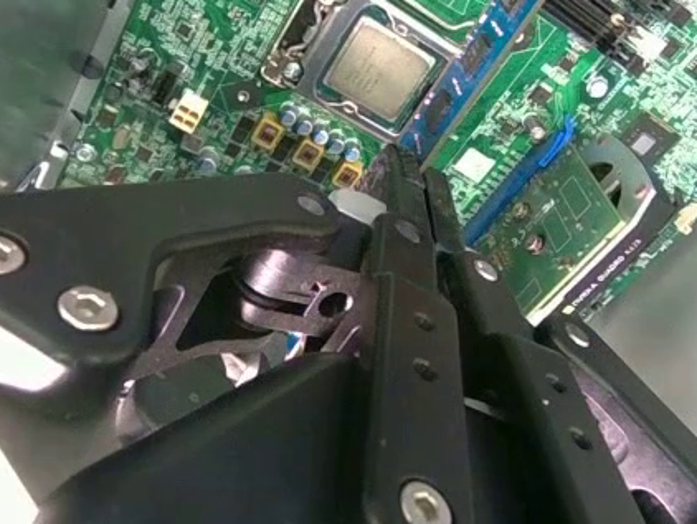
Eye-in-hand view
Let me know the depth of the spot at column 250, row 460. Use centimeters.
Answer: Around 7.1 cm.
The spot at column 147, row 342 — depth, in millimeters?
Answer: Around 77 mm.
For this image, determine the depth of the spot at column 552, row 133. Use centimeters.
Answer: Around 25.7 cm.
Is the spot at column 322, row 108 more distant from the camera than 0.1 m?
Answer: Yes.
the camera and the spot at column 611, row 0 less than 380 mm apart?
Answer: Yes.
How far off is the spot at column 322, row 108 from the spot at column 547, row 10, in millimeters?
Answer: Around 90 mm.
